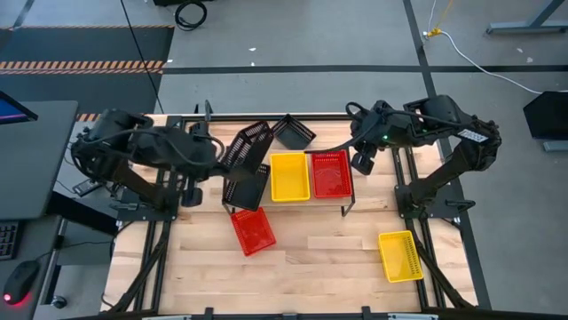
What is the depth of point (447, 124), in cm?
50.6
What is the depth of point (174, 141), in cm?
46.5
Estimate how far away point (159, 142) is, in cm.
44.8
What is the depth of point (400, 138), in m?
0.542
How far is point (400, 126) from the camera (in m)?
0.529
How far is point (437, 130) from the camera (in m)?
0.508
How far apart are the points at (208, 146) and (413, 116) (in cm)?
39.1
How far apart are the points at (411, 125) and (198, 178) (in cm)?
42.8
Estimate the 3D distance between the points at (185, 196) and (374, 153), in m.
0.436
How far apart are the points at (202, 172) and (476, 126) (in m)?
0.560
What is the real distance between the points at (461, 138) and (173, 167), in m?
0.582
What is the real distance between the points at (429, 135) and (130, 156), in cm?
52.4
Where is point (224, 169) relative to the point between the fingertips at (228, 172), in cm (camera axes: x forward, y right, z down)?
-1.3, -0.8, -0.7
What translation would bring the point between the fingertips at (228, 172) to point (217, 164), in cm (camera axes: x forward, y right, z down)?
-3.2, -1.7, -1.7
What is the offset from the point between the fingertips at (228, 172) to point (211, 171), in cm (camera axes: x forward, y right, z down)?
-5.5, -2.5, -0.4
